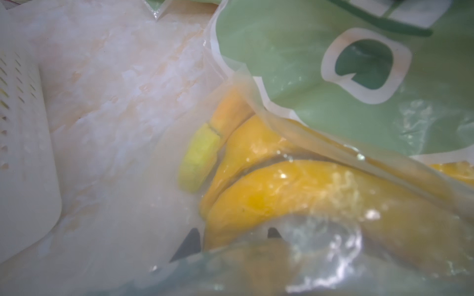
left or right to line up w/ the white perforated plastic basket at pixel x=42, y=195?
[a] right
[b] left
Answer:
[b]
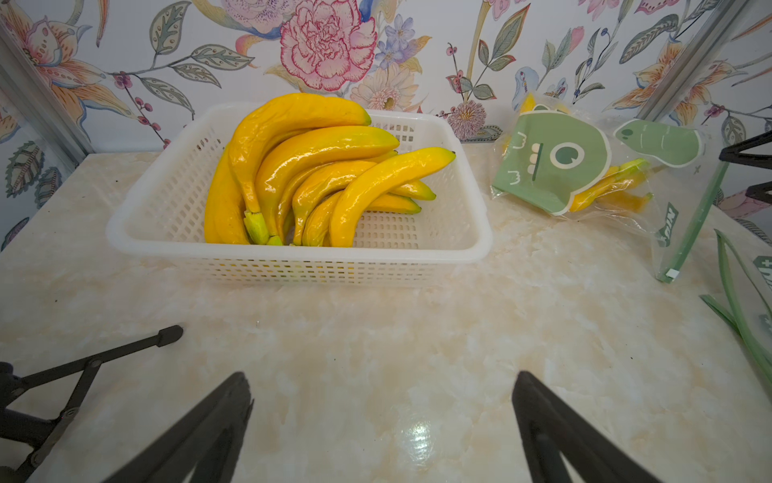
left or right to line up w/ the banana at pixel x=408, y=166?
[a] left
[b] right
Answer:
[b]
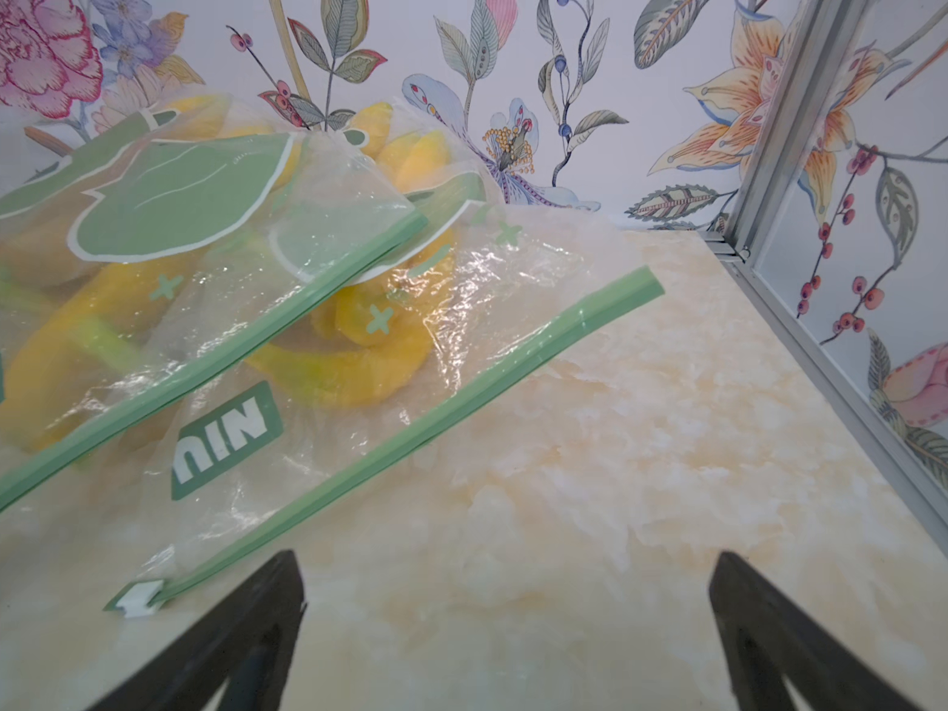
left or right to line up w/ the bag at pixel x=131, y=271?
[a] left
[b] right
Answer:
[a]
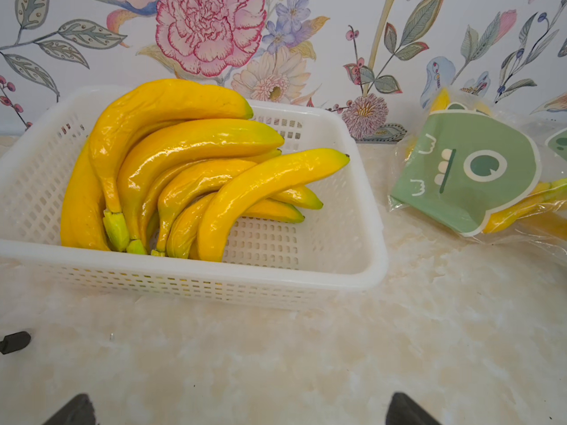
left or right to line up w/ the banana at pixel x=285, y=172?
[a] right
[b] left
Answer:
[a]
